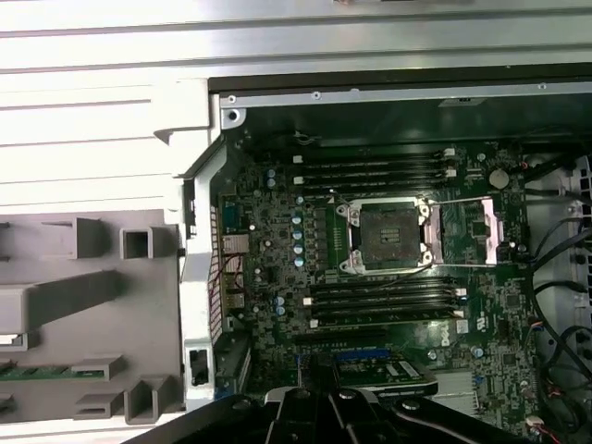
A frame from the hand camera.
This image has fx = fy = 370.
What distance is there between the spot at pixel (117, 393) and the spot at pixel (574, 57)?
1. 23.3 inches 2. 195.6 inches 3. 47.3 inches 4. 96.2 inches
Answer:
1. 23.3 inches
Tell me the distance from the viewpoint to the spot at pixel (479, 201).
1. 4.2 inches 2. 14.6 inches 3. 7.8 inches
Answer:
2. 14.6 inches
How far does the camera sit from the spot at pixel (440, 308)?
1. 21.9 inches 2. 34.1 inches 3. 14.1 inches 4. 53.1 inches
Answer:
3. 14.1 inches
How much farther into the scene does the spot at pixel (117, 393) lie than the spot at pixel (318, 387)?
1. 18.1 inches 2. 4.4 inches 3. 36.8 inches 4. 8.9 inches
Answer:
4. 8.9 inches
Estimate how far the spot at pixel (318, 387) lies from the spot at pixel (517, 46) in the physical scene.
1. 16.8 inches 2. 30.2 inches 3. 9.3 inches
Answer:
1. 16.8 inches
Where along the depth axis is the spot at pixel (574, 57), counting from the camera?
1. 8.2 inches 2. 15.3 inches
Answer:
2. 15.3 inches
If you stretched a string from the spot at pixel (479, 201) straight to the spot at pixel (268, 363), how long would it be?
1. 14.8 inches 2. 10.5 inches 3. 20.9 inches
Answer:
2. 10.5 inches
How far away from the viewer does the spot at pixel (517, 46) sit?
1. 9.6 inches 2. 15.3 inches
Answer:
2. 15.3 inches
